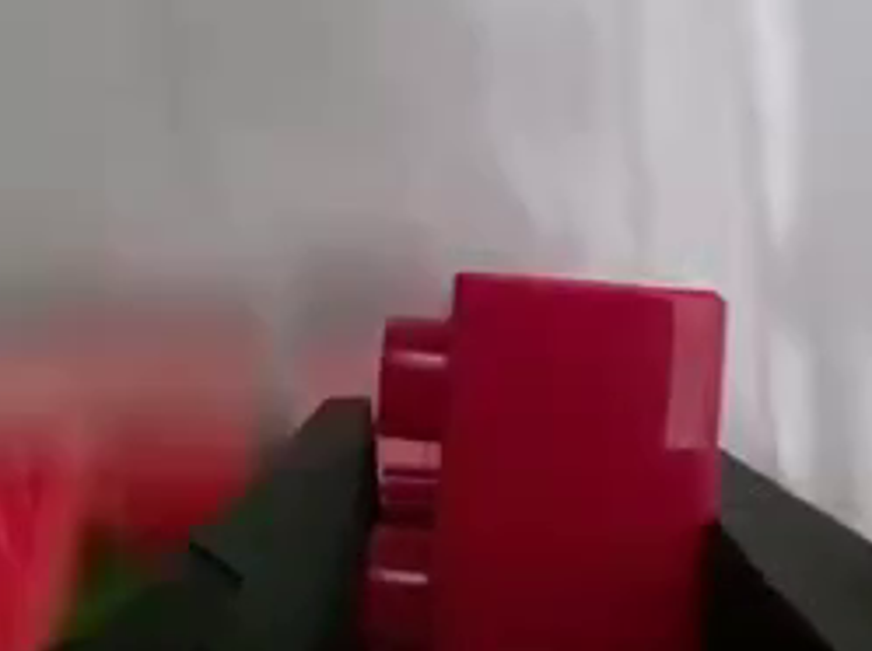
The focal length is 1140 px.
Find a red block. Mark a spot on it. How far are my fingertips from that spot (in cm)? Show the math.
Where the fingertips would meet: at (496, 458), depth ≈ 10.9 cm
Red block: at (544, 509), depth ≈ 7.8 cm
Forward = object depth − fingertip depth = 7.8 − 10.9 = -3.1 cm
Right of the fingertips ≈ 0.0 cm
Down from the fingertips ≈ -0.2 cm
Total distance = √(forward² + right² + down²) = √((-3.1)² + 0.0² + (-0.2)²) = 3.1 cm
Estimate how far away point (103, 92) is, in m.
0.263
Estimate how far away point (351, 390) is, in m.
0.281
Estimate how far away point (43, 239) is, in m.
0.272
